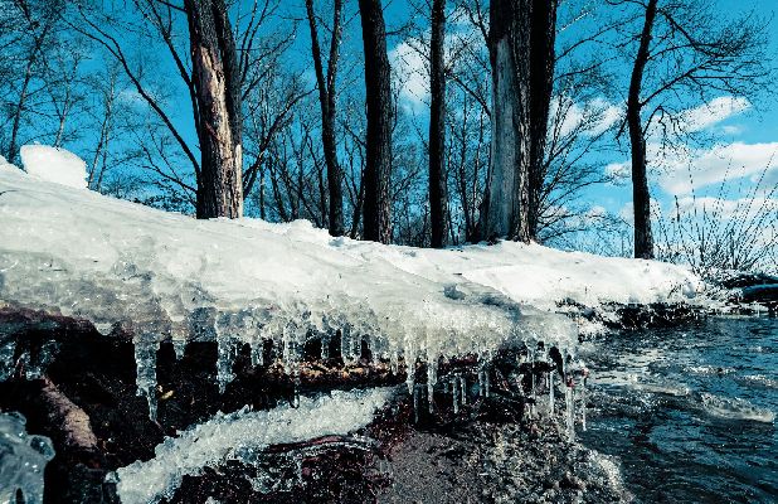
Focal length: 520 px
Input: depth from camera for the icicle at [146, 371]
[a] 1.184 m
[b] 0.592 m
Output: a
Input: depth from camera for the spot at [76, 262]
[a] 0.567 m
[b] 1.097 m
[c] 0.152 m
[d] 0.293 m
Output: b
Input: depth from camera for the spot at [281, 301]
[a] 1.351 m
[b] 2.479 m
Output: a
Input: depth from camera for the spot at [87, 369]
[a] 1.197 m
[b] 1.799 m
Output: a
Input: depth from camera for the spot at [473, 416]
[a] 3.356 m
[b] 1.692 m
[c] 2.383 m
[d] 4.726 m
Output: b
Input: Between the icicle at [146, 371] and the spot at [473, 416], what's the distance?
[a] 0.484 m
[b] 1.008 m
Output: b
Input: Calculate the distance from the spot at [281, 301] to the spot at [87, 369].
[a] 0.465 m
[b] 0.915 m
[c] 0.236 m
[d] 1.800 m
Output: a
